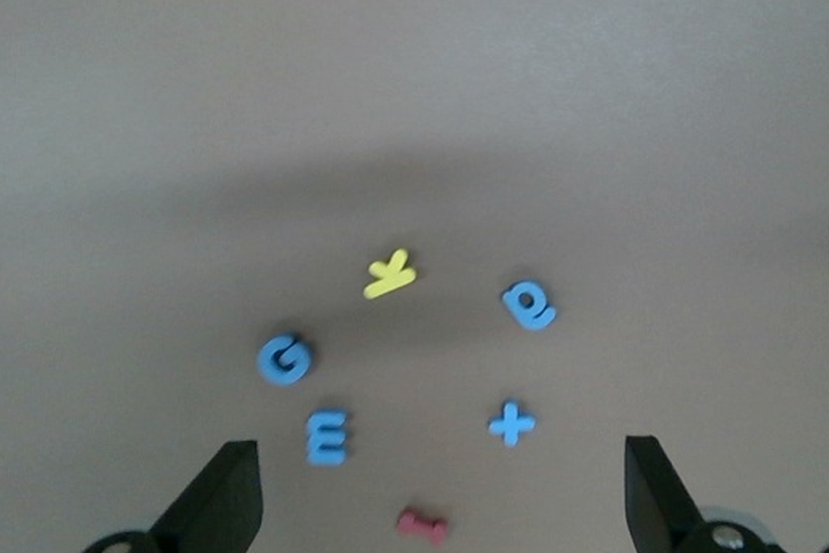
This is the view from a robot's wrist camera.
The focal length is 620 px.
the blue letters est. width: 3 cm
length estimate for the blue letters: 4 cm
